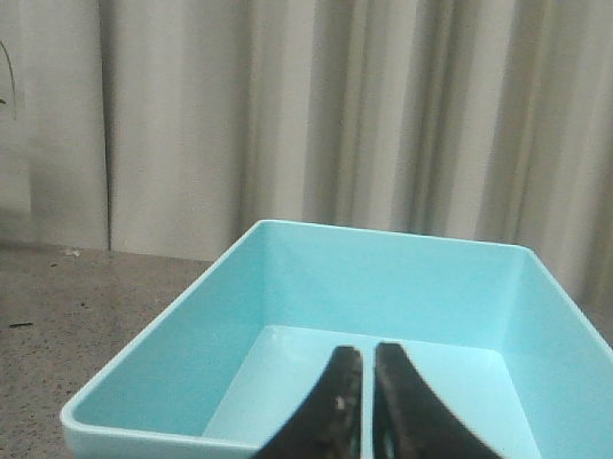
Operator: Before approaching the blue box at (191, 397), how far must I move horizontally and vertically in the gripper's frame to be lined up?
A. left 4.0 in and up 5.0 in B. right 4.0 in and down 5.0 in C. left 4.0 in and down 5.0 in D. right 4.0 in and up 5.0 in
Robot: C. left 4.0 in and down 5.0 in
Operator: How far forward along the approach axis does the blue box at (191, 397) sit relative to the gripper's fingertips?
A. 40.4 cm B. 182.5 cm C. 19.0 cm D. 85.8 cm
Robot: C. 19.0 cm
